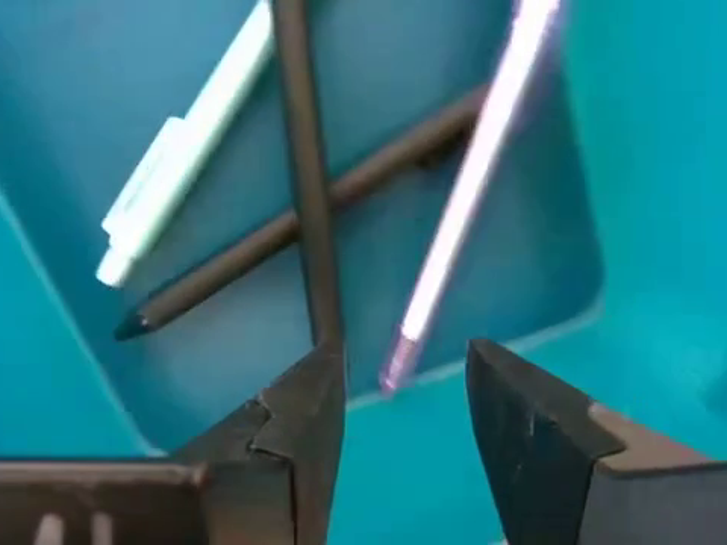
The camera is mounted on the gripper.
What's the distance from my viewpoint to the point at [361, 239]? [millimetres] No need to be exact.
152 millimetres
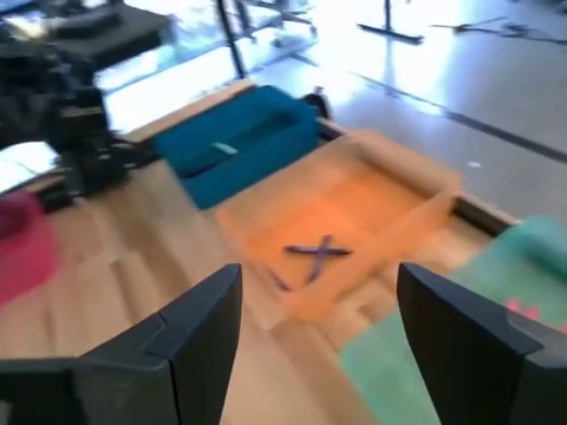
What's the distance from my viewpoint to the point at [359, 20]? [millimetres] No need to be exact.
3681 millimetres
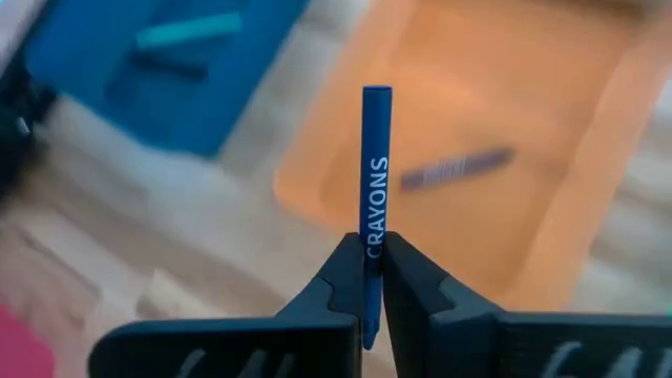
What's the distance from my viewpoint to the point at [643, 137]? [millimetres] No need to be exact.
246 millimetres
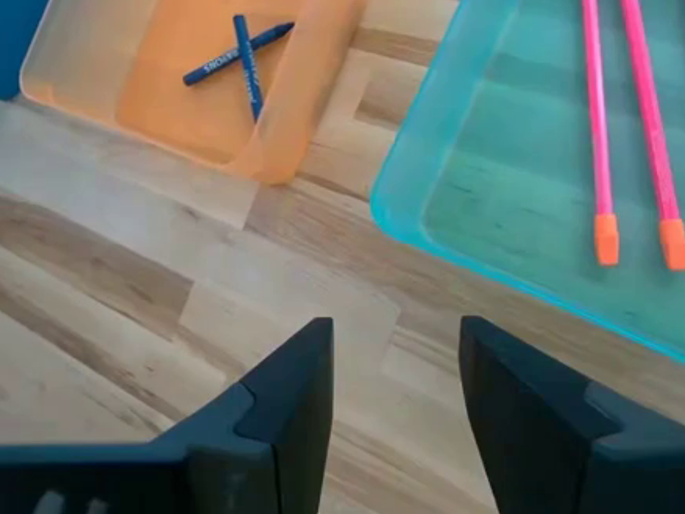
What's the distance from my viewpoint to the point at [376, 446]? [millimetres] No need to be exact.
286 millimetres
